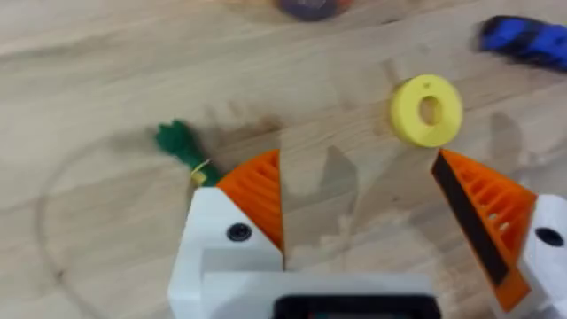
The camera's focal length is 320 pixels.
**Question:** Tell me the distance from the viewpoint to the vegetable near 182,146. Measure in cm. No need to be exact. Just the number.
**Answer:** 33

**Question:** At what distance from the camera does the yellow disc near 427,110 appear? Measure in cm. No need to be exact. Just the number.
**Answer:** 41

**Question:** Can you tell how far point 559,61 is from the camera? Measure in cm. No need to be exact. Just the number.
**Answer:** 46

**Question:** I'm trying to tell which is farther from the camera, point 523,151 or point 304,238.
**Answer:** point 523,151

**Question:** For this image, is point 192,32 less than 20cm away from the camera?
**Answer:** No.

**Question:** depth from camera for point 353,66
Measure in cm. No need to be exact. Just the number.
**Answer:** 41

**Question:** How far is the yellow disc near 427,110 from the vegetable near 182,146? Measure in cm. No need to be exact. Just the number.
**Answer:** 31

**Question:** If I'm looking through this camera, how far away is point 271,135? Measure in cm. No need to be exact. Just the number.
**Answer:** 37

